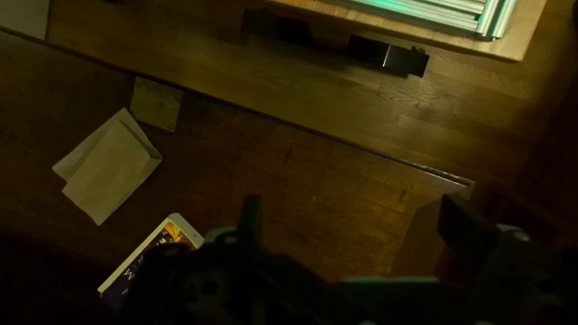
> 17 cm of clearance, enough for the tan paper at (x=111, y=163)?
Yep
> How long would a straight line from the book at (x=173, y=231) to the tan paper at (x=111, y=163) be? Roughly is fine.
15 cm
